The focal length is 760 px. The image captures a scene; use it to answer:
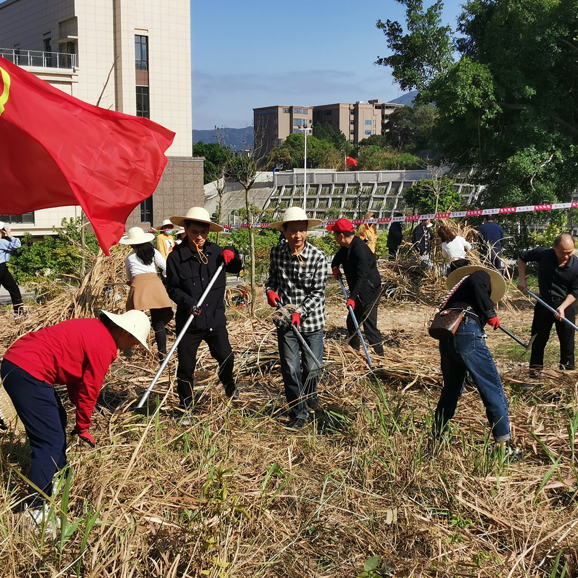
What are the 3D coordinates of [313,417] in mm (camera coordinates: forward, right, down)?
(6121, 192, 1028)

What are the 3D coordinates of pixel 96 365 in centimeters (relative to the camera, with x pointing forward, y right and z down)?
(431, -111, 44)

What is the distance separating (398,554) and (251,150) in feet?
47.7

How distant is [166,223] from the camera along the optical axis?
10313 millimetres

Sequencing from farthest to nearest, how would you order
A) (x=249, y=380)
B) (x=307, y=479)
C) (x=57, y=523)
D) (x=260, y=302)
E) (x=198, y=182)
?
(x=198, y=182)
(x=260, y=302)
(x=249, y=380)
(x=307, y=479)
(x=57, y=523)

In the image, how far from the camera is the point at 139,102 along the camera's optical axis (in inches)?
1491

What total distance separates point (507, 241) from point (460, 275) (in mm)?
14834

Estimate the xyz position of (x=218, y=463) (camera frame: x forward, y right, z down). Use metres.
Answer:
(4.61, -0.43, 1.06)

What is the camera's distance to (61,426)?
430cm

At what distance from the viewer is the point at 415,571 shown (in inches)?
146

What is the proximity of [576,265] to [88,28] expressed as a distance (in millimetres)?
32743

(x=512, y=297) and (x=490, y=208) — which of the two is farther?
(x=490, y=208)

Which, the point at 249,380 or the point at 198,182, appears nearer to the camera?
the point at 249,380

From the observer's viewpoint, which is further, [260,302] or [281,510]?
[260,302]

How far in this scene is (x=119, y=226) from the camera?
20.5 feet

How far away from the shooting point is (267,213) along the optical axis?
99.6ft

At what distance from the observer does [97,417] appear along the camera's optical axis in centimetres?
592

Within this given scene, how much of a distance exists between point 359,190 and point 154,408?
3045cm

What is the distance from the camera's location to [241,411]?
18.8ft

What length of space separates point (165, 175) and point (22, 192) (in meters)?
30.5

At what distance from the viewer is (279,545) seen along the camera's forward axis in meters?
3.91

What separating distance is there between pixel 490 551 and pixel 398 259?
35.3 feet

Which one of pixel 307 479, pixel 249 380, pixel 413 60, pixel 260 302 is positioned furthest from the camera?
pixel 413 60
